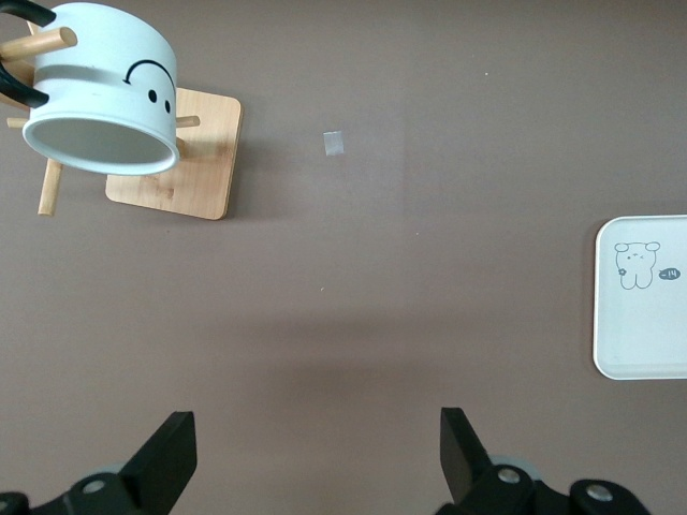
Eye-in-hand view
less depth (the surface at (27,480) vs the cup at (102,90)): The cup at (102,90)
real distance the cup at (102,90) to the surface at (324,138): 32 cm
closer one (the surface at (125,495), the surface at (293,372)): The surface at (125,495)
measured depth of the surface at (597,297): 55 cm
